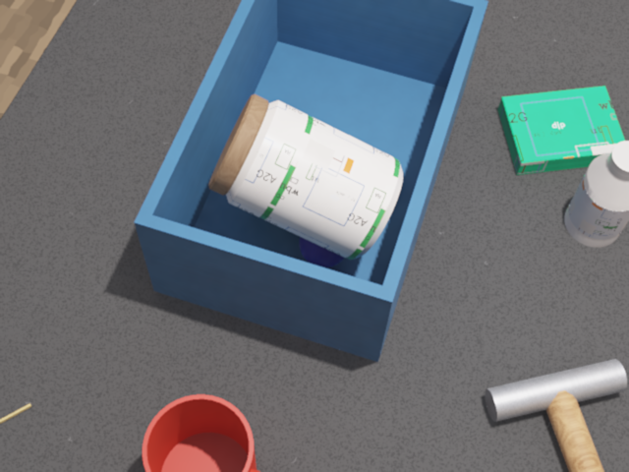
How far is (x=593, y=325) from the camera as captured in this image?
80.5cm

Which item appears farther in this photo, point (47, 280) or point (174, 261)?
point (47, 280)

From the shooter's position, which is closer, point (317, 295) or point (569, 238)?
point (317, 295)

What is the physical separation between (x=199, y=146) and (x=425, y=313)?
23.6cm

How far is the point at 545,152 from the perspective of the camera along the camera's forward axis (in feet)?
2.827

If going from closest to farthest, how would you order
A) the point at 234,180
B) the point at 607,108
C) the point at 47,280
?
the point at 234,180
the point at 47,280
the point at 607,108

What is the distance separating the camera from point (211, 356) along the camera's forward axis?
2.571ft

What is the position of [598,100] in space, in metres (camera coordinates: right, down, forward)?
(0.267, -0.127, 0.891)

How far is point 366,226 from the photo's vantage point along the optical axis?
70.7 centimetres

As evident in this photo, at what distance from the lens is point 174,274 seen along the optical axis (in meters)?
0.766

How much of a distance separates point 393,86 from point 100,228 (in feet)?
1.016

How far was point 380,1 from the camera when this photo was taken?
845mm

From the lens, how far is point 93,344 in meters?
0.786

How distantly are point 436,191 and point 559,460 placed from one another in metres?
0.260

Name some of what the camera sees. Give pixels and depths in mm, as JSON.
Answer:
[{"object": "box", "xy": [558, 129], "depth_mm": 875}]

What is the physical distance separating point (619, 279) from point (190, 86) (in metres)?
0.436

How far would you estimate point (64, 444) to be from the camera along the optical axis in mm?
745

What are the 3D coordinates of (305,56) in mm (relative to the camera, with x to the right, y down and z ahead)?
(-9, -176, 931)
